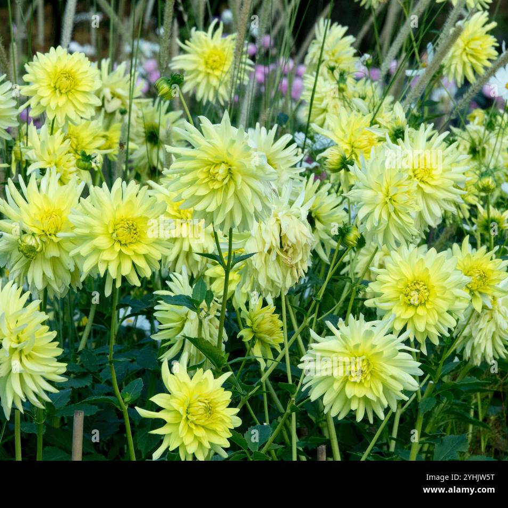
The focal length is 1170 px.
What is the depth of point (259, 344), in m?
2.708
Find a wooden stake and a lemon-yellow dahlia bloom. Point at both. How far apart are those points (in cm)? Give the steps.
Wooden stake: pixel (78, 435), depth ≈ 239.9 cm
Lemon-yellow dahlia bloom: pixel (194, 414), depth ≈ 231.6 cm
Difference in the image plane ≈ 24.3 cm
Depth difference = 239.9 - 231.6 = 8.3 cm
Total distance = √(difference in the image plane² + depth difference²) = √(24.3² + 8.3²) = 25.7 cm
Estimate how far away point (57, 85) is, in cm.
297.7
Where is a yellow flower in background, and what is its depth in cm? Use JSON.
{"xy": [14, 345], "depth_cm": 221.4}
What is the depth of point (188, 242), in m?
2.728
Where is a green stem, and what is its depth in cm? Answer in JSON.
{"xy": [113, 372], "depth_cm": 242.0}
